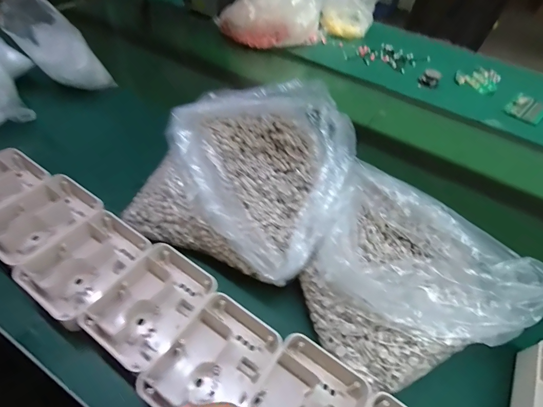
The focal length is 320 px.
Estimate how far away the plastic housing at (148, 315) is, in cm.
38.4
